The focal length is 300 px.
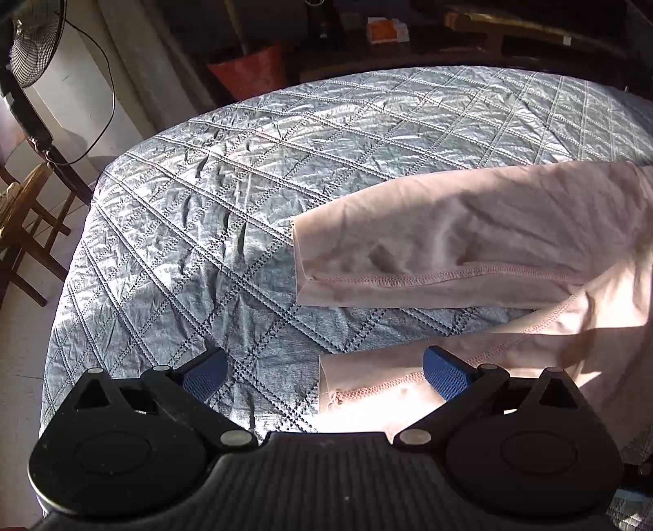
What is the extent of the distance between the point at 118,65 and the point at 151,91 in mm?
156

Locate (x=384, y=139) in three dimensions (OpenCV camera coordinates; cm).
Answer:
(6.1, -14.3, 28.8)

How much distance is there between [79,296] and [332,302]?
302 mm

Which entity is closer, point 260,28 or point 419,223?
point 419,223

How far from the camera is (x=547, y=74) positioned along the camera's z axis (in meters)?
0.327

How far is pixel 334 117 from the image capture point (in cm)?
31.9

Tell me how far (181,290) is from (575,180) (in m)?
0.392

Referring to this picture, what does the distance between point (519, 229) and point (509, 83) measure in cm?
28.7

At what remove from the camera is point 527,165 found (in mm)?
238

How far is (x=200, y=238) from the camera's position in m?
0.265

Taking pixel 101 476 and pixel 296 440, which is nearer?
pixel 101 476

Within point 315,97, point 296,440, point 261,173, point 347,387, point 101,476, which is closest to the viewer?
point 101,476

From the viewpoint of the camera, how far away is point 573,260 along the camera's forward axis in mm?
183

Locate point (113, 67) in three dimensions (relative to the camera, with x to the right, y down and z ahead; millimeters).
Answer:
(-632, -626, 573)

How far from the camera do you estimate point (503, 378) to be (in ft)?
0.288

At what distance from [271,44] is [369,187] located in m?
0.736

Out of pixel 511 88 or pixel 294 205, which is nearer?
pixel 294 205

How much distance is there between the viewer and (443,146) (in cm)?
26.7

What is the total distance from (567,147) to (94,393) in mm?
435

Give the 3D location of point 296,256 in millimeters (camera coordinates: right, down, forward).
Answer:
(-22, -16, 234)

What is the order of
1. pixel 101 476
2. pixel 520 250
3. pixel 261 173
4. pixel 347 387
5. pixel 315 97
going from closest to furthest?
1. pixel 101 476
2. pixel 347 387
3. pixel 520 250
4. pixel 261 173
5. pixel 315 97

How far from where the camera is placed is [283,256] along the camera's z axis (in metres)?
0.237

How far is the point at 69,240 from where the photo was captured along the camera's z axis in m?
1.016
